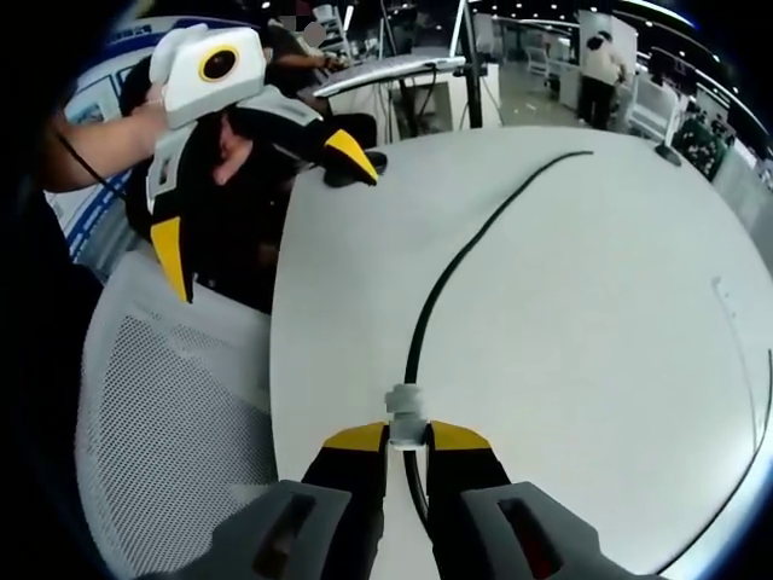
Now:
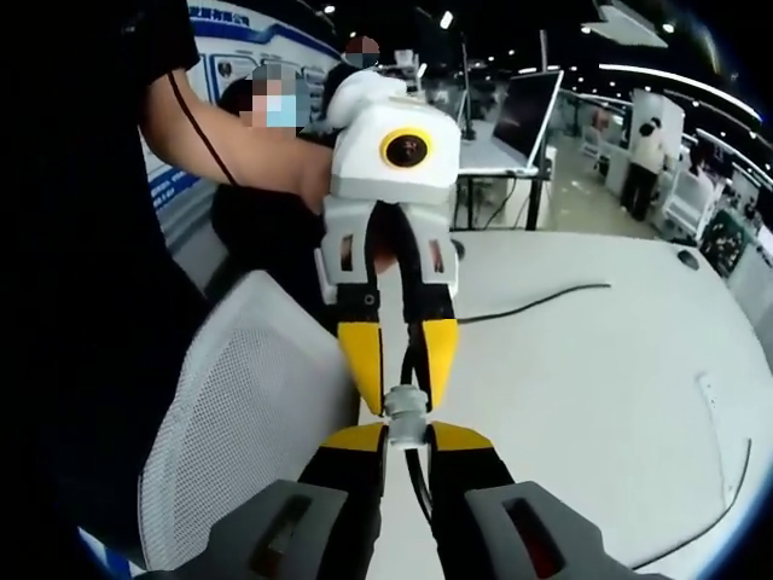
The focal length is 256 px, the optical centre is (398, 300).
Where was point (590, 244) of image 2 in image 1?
[549, 136]
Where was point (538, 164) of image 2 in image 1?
[465, 56]
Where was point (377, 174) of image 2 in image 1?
moved
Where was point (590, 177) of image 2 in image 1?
[541, 94]
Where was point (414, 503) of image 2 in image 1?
hidden
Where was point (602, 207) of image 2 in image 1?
[558, 120]
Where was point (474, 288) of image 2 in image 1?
[404, 197]
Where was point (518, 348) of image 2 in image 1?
[475, 260]
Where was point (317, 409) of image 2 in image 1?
[232, 394]
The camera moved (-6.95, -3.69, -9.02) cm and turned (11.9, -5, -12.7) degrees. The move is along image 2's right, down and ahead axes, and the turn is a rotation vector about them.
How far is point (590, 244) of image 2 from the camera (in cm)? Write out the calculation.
In image 1: (549, 136)
Lens distortion: too large to triangulate
Estimated depth ≈ 47.9 cm
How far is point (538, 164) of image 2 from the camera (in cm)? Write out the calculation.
In image 1: (465, 56)
Lens distortion: too large to triangulate
Estimated depth ≈ 48.1 cm
